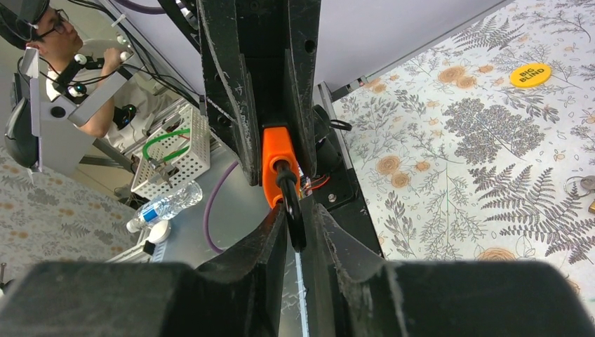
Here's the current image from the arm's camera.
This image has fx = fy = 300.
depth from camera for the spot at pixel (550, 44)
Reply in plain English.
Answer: From where the picture was taken, the spot at pixel (550, 44) is about 18.7 inches away.
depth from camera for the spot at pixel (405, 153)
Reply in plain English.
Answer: From where the picture was taken, the spot at pixel (405, 153) is about 19.4 inches away.
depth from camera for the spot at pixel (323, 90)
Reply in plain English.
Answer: From where the picture was taken, the spot at pixel (323, 90) is about 30.0 inches away.
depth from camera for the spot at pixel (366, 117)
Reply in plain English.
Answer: From where the picture was taken, the spot at pixel (366, 117) is about 23.7 inches away.
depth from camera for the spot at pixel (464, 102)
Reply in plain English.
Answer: From where the picture was taken, the spot at pixel (464, 102) is about 19.4 inches away.
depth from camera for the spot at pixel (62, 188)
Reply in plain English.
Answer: From where the picture was taken, the spot at pixel (62, 188) is about 76.6 inches away.
